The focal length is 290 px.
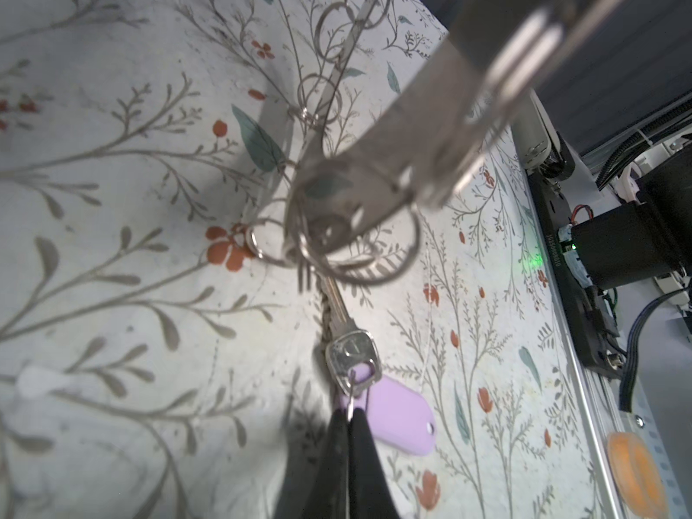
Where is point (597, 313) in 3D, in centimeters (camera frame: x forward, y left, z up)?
(24.8, -21.6, -4.3)

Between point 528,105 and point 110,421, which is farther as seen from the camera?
point 528,105

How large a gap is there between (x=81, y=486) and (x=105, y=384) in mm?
20

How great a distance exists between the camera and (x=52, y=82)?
0.302ft

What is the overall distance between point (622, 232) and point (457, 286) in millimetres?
176

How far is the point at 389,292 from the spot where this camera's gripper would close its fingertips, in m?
0.062

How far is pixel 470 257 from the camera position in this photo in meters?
0.194

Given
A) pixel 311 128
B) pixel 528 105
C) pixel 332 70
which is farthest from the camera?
pixel 528 105

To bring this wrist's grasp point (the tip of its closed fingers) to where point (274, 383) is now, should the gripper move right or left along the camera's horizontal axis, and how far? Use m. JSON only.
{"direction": "left", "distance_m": 0.023}

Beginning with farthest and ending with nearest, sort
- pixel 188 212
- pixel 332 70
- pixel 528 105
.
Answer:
pixel 528 105, pixel 332 70, pixel 188 212

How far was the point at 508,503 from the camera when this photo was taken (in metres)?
0.135

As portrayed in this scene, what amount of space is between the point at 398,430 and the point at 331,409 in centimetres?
2.8

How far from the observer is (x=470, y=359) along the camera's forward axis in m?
0.156

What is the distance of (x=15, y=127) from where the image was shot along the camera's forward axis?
3.26 inches

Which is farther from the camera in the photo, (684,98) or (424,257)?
(684,98)

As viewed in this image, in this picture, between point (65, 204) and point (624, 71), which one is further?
point (624, 71)

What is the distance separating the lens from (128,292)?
0.273 ft

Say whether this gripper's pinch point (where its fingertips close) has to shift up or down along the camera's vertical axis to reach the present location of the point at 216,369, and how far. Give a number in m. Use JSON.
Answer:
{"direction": "up", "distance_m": 0.020}

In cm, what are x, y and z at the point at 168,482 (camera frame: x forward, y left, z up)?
(7.4, 4.5, -5.3)

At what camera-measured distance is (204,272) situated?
0.097 meters

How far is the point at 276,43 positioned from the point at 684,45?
579mm

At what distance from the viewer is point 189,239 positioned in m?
0.098

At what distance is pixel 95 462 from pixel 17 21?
0.126 meters

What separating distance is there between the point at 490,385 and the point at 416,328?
57mm

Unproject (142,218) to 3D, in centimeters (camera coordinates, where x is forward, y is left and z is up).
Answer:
(9.2, 6.4, 1.2)

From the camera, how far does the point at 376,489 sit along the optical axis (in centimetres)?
6.4

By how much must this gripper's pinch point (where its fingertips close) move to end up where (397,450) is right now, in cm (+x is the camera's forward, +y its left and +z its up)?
(1.9, -2.1, -1.8)
